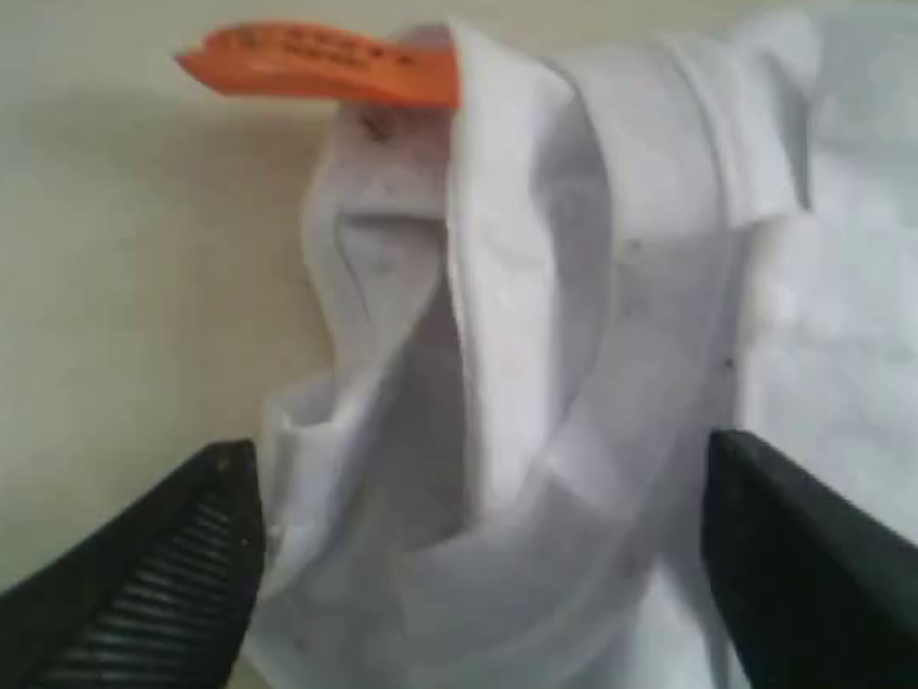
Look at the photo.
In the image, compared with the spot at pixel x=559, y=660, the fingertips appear higher.
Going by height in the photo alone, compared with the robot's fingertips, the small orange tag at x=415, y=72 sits higher.
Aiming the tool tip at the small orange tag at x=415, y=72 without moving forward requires 1.1 cm to the left and 5.7 cm up.
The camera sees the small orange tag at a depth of 13.5 cm.
